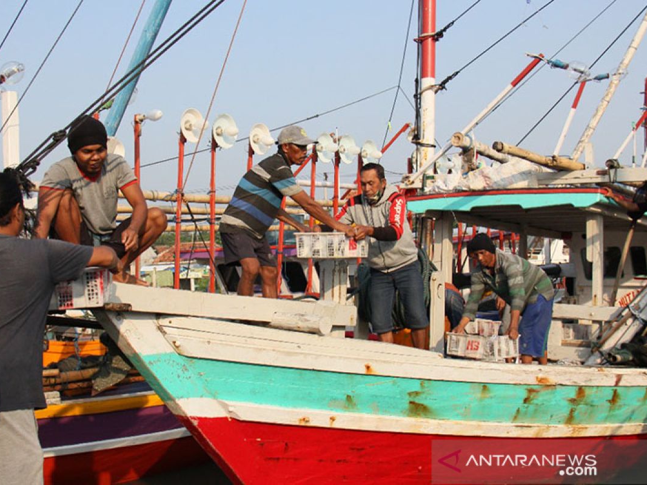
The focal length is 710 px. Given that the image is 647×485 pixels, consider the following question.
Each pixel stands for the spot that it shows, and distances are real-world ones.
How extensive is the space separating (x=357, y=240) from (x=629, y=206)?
3.32 metres

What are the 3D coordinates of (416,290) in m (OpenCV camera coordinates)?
(0.82, 0.42, 6.23)

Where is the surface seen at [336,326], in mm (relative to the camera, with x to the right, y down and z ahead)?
(99, 651, 5473)

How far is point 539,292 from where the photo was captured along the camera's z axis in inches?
259

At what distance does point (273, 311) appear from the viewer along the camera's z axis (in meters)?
5.09

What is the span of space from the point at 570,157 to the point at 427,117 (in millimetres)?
1646

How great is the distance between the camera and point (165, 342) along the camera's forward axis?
4470 millimetres

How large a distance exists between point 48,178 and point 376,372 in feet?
8.45

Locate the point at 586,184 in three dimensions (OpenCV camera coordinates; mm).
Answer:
(2612, -575, 7020)

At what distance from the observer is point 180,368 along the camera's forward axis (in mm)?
4505

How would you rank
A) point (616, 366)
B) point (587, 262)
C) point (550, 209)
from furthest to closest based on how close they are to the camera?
point (587, 262), point (550, 209), point (616, 366)

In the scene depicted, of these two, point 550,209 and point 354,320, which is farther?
point 550,209

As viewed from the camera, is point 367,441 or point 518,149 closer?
point 367,441

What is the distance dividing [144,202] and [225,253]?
1054 mm

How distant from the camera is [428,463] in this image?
5.44m

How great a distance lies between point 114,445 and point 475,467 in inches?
140

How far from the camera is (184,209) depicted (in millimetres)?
14265

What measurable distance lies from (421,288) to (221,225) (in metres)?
1.85

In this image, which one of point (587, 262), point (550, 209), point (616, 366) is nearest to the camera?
point (616, 366)

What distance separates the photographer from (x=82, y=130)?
4593 millimetres

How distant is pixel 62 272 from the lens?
3598mm

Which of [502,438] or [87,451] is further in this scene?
[87,451]

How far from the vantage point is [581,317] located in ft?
22.3
